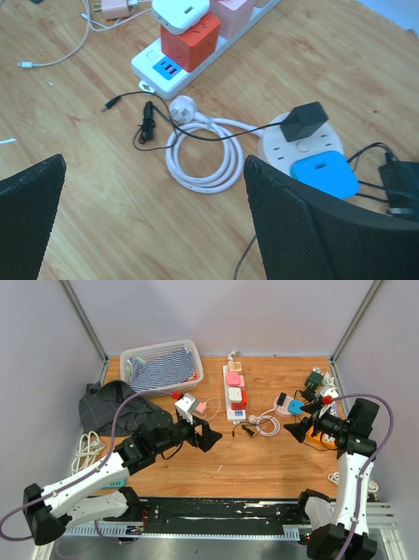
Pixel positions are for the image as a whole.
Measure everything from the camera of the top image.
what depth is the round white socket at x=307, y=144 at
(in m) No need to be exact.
Maybe 0.37 meters.
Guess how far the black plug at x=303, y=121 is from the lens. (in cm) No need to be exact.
Maybe 34 centimeters.
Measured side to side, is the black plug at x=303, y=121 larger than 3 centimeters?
Yes.
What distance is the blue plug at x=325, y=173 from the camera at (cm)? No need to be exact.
Its depth is about 34 centimeters.
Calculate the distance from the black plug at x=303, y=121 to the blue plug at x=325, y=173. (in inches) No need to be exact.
Best guess: 3 inches.
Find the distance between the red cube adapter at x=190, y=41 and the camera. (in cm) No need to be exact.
It's about 37 centimeters away.
